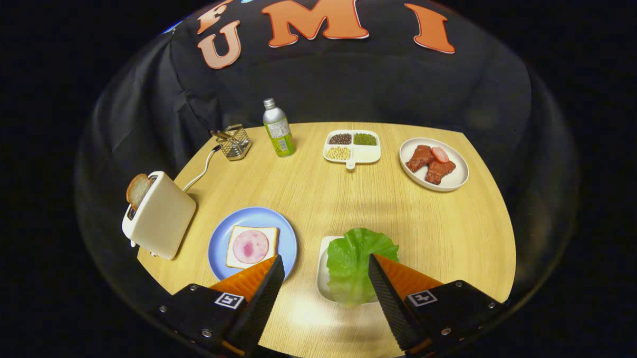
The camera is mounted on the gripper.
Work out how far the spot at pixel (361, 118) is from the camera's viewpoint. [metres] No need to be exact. 0.66
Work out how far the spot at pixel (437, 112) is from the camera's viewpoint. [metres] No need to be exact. 0.51
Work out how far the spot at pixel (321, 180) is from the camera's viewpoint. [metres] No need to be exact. 0.43
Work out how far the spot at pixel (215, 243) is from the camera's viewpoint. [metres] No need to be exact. 0.31
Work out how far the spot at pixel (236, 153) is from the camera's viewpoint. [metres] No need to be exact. 0.54
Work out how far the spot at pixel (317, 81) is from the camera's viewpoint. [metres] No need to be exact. 0.57
